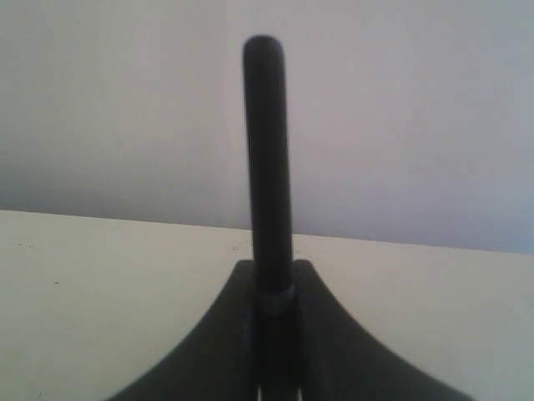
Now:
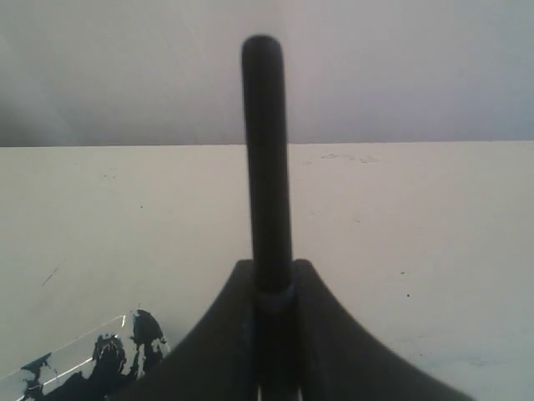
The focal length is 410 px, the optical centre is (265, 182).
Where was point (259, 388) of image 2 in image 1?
on the gripper
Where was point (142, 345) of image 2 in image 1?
out of view
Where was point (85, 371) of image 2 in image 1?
out of view
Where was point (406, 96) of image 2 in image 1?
[323, 195]
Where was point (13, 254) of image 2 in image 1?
out of view
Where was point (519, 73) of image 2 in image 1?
[414, 187]
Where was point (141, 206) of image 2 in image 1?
[50, 283]
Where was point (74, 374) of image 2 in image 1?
out of view
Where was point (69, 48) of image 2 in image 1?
out of view
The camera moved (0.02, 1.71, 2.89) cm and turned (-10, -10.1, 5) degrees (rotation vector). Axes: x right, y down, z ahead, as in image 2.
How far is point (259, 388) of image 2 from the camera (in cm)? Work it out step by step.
Match in image 1: it moves with the camera, so can't triangulate
Depth by eye ≈ 10.3 cm
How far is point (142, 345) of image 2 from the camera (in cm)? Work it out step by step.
Match in image 1: out of view, so can't triangulate
Depth by eye ≈ 35.7 cm
